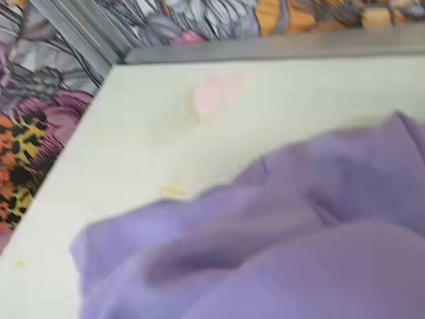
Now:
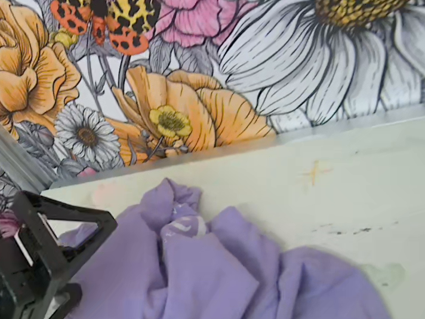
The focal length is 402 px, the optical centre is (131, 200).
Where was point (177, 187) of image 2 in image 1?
[423, 135]
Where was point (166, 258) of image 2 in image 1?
out of view
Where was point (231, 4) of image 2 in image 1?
out of view
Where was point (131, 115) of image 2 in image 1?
out of view
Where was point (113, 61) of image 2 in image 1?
out of view
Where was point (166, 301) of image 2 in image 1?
out of view
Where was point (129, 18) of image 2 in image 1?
out of view
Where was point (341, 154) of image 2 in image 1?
out of view
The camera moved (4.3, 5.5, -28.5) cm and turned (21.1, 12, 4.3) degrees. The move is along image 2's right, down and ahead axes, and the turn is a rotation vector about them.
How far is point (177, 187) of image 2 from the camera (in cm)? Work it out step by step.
Same point in image 1: (423, 135)
Lens distortion: small
With the camera's turn undone = (423, 135) rotated by (-21.1, -12, -4.3) degrees = (310, 268)
Parallax in x = 310 - 177 = 133 px
Pixels from centre = 310 - 131 = 179 px
Depth = (focal length · move right - pixels from centre · move ahead) / parallax = (402 · 4.3 - 179 · (-28.5)) / 133 = (1728.6 - (-5101.5)) / 133 = 6830.1 / 133 = 51.4 cm
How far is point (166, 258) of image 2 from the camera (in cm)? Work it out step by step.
Same point in image 1: out of view, so can't triangulate
Depth ≈ 36.0 cm
